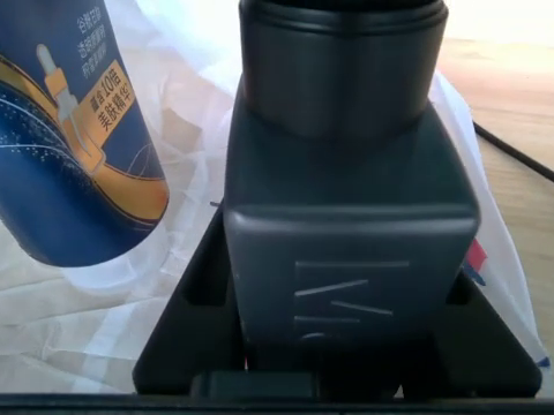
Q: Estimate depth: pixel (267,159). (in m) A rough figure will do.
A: 0.06 meters
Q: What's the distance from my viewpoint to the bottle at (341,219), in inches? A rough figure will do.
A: 2 inches
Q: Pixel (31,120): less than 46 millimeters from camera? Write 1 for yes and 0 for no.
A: 0
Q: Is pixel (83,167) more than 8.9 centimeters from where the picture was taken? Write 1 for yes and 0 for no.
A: 1
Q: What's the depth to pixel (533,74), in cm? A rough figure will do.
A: 32 centimeters
